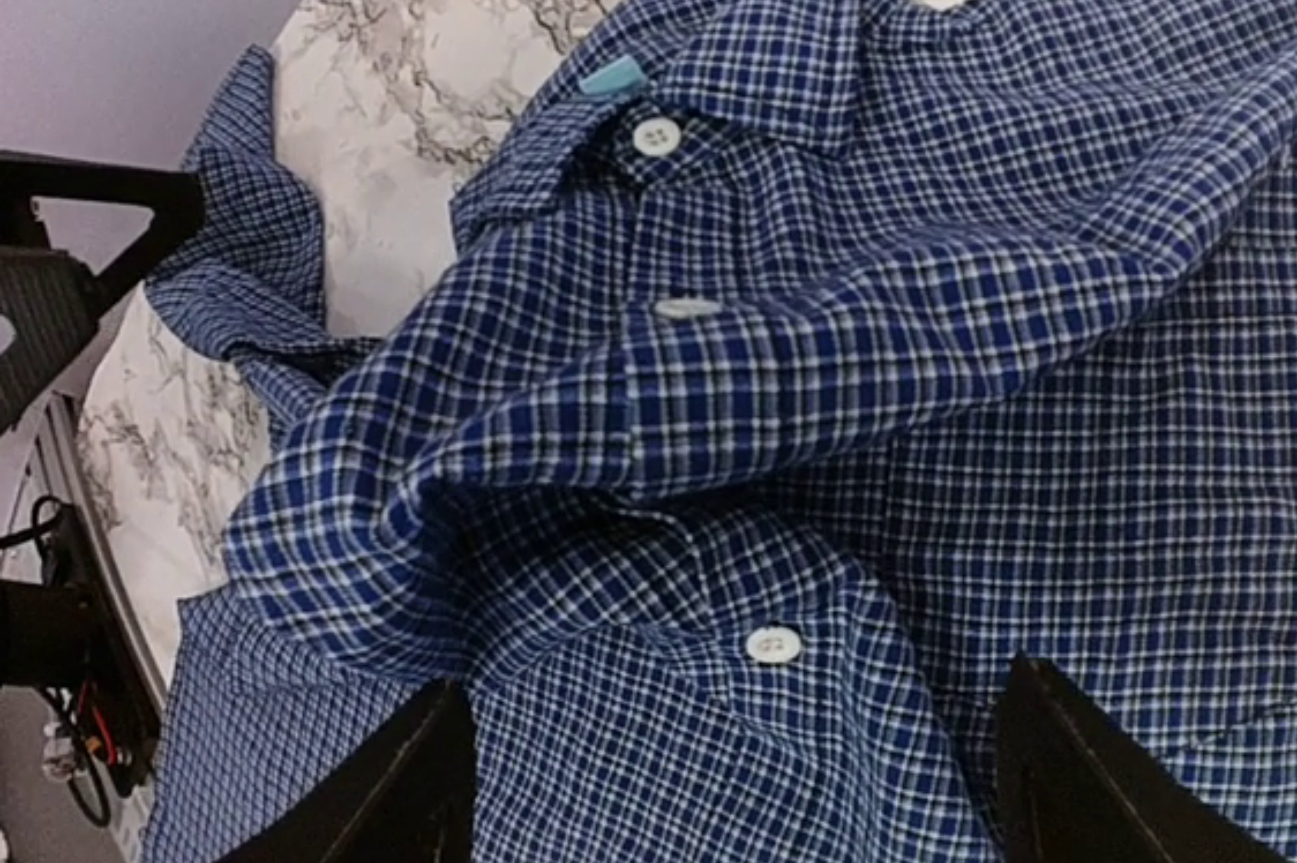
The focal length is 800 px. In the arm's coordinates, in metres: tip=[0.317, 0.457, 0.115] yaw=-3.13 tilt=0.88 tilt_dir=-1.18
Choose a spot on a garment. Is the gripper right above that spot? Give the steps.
Garment: at (1065, 347)
Spot straight below the gripper: (871, 669)
Offset right in the image ≈ 0.047 m
Offset up in the image ≈ 0.058 m
Image right, in the arm's axes = (cos(yaw), sin(yaw)) = (cos(-3.13), sin(-3.13)) = (-1.000, -0.012)
Image up, in the arm's axes = (-sin(yaw), cos(yaw)) = (0.012, -1.000)
Move = offset right × image right + offset up × image up = 0.047 × (-1.000, -0.012) + 0.058 × (0.012, -1.000) = (-0.046, -0.059) m
New position = tip + move = (0.317, 0.457) + (-0.046, -0.059) = (0.271, 0.398) m
Distance to move = √((-0.046)² + (-0.059)²) = 0.075 m
Lined up (within 0.02 m)? 0.075 ≥ 0.02, so no
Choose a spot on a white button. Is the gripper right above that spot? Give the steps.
White button: at (776, 642)
Spot straight below the gripper: (871, 669)
Offset right in the image ≈ -0.024 m
Offset up in the image ≈ 0.006 m
Image right, in the arm's axes = (cos(yaw), sin(yaw)) = (cos(-3.13), sin(-3.13)) = (-1.000, -0.012)
Image up, in the arm's axes = (-sin(yaw), cos(yaw)) = (0.012, -1.000)
Move = offset right × image right + offset up × image up = -0.024 × (-1.000, -0.012) + 0.006 × (0.012, -1.000) = (0.024, -0.006) m
New position = tip + move = (0.317, 0.457) + (0.024, -0.006) = (0.341, 0.451) m
Distance to move = √(0.024² + (-0.006)²) = 0.025 m
Lined up (within 0.02 m)? 0.025 ≥ 0.02, so no
